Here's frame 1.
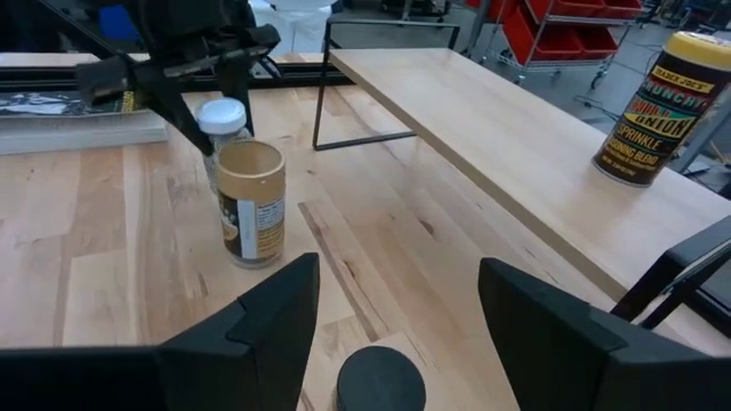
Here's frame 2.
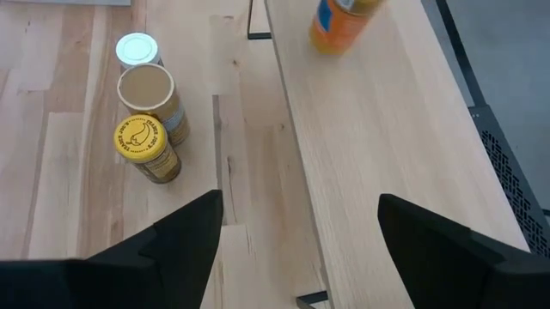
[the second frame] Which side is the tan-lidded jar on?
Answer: Left
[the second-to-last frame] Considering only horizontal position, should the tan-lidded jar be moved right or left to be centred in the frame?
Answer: Right
